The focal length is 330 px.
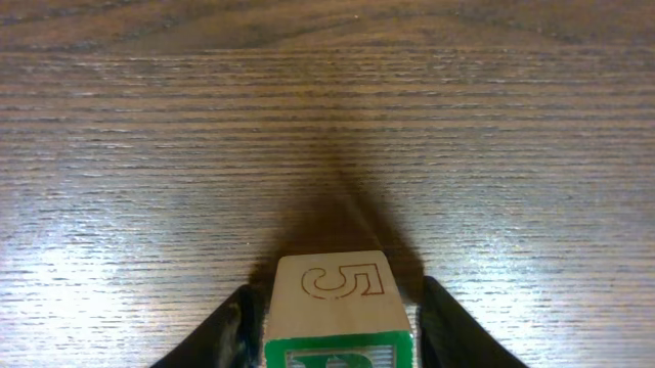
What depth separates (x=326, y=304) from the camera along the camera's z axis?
0.08 meters

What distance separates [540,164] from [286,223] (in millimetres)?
69

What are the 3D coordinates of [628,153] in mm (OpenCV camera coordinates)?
(79, -8, 87)

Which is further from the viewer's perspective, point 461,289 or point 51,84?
point 461,289

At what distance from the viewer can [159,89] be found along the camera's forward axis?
78mm

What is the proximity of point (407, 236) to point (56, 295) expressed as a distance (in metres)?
0.10

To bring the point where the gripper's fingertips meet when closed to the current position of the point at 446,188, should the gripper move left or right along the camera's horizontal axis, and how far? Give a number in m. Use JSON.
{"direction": "right", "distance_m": 0.033}

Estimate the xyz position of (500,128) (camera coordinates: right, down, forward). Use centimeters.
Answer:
(4.4, -1.4, 8.4)

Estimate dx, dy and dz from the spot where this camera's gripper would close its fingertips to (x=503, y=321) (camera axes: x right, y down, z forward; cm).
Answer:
(5.6, 0.9, 0.8)

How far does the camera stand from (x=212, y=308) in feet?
0.32

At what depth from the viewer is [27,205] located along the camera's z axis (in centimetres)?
8.7

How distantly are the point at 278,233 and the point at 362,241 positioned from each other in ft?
0.08

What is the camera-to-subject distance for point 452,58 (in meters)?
0.08

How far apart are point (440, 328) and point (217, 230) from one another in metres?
0.06

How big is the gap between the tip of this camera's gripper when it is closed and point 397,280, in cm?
2.2

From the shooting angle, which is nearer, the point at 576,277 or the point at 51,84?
the point at 51,84

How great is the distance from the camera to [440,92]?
0.265ft

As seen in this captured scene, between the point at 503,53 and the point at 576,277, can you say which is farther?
the point at 576,277

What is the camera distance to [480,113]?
0.08 metres

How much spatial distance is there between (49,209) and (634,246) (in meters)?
0.16

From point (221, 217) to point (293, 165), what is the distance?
24 millimetres

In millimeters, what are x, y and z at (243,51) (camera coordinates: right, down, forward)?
(-20, -31, 76)

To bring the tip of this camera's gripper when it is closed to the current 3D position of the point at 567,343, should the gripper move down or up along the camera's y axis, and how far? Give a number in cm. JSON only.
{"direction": "down", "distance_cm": 1.8}

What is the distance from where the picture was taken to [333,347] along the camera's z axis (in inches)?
2.71

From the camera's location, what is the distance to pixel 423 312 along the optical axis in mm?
76
